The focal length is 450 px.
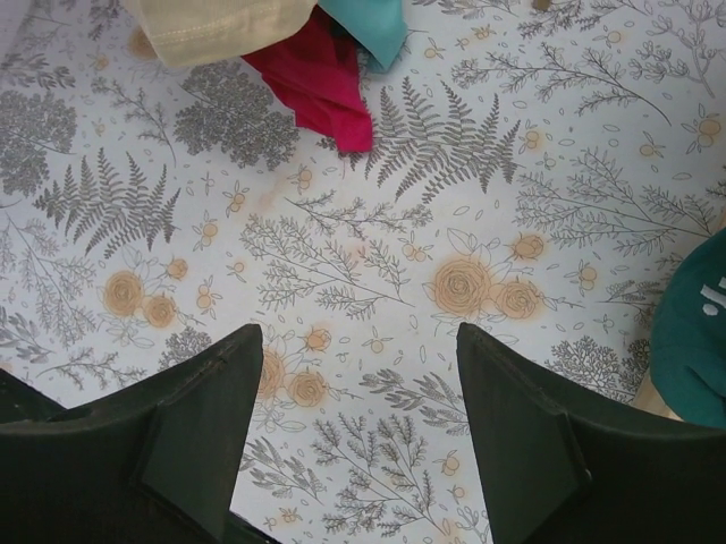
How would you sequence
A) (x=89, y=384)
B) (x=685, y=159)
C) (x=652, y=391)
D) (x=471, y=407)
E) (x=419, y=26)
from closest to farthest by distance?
(x=471, y=407) < (x=652, y=391) < (x=685, y=159) < (x=419, y=26) < (x=89, y=384)

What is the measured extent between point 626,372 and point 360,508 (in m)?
0.213

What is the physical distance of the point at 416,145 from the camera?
0.349m

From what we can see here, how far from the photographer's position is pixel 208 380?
98mm

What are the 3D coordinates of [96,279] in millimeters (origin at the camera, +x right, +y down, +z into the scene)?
(-240, 2, 398)

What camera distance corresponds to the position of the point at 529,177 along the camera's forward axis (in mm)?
328

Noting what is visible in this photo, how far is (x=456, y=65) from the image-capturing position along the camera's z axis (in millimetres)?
349

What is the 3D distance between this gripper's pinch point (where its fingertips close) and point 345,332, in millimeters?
198

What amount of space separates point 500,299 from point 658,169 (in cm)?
14.2

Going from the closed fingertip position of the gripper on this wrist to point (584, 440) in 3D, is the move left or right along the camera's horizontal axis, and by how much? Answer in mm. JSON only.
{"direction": "right", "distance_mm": 33}

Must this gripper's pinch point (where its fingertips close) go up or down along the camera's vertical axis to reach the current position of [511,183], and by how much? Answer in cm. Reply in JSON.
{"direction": "up", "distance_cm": 8.9}

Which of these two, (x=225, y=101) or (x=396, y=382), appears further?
(x=225, y=101)

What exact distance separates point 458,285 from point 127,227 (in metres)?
0.294

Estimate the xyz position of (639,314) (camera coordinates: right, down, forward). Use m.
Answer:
(0.189, 0.026, 0.303)

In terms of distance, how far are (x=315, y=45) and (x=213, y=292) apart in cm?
21.0

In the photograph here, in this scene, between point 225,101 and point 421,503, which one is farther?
point 225,101

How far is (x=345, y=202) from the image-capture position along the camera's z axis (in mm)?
356

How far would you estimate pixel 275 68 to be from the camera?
34.1 cm

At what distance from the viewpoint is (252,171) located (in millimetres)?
376

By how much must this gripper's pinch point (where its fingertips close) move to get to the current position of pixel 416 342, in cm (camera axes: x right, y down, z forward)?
(4.1, 3.0, 18.4)

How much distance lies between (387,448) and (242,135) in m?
0.282

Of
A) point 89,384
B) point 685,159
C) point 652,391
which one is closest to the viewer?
point 652,391

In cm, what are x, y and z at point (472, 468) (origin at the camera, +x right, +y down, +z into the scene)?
(7.8, 13.7, 31.6)

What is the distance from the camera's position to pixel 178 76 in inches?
15.83

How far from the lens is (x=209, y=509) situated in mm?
99

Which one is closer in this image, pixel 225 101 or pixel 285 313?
pixel 285 313

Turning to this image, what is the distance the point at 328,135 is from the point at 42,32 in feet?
1.082
